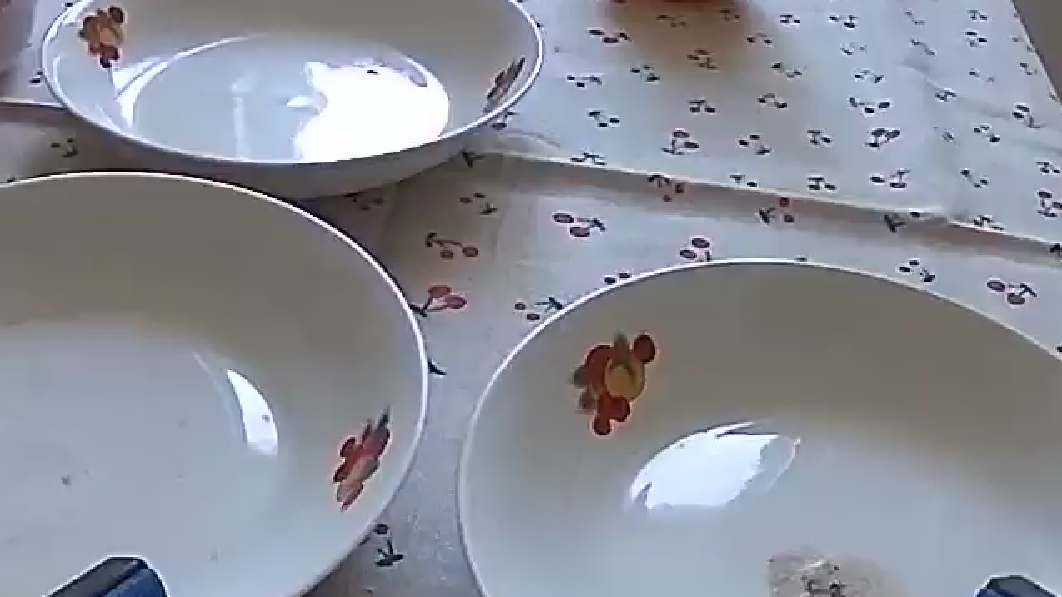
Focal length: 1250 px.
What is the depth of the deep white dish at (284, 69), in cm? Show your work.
Physical size ≈ 17.6 cm
Opposite edges: (45, 70), (536, 70)
Apparent size = 536 - 45 = 491 px
Distance = focal length * physical size / apparent size = 1250 * 17.6 / 491 = 44.8 cm
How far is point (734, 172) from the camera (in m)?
0.456
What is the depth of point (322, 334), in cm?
32.5
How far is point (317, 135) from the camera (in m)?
0.432
